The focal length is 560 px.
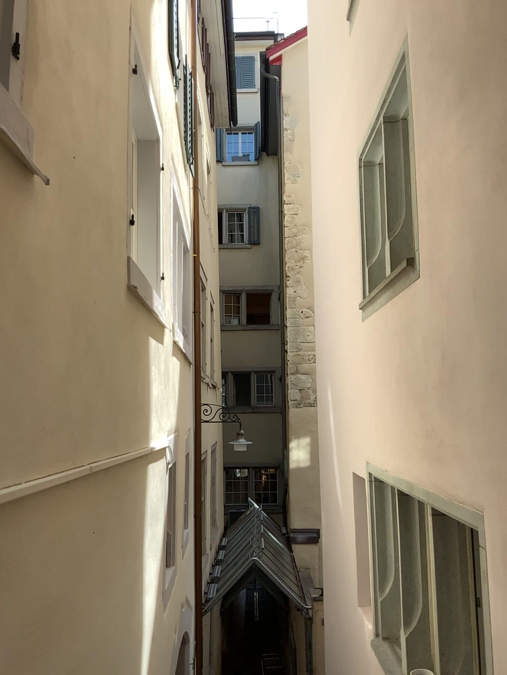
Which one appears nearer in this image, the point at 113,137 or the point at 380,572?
the point at 113,137

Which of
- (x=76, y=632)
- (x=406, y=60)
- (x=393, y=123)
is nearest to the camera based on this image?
(x=76, y=632)

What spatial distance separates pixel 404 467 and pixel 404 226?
1.52 m

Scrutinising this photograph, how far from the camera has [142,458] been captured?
11.1 ft

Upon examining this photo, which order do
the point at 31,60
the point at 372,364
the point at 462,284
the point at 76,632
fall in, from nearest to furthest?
the point at 31,60 → the point at 76,632 → the point at 462,284 → the point at 372,364

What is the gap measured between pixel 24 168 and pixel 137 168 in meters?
2.87

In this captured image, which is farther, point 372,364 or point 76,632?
point 372,364

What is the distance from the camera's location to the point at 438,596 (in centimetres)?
303

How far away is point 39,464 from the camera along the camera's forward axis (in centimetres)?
175

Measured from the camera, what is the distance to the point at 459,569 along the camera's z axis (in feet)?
8.44

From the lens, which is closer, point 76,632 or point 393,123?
point 76,632

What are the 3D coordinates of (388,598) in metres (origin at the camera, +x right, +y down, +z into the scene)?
(1.03, 2.04, 4.35)

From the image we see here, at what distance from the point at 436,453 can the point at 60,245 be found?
80.7 inches

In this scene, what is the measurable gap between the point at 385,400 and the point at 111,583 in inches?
86.2

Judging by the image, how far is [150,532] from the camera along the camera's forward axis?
350cm

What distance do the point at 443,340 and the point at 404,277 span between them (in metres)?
0.80

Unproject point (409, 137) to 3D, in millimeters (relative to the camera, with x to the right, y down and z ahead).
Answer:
(890, -1143, 3236)

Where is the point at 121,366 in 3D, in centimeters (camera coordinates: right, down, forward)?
(-69, 16, 290)

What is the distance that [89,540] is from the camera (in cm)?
226

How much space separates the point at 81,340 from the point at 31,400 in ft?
1.74

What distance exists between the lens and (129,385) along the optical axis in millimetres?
3090

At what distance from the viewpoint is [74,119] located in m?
2.14

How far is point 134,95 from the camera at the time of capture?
4.25 metres
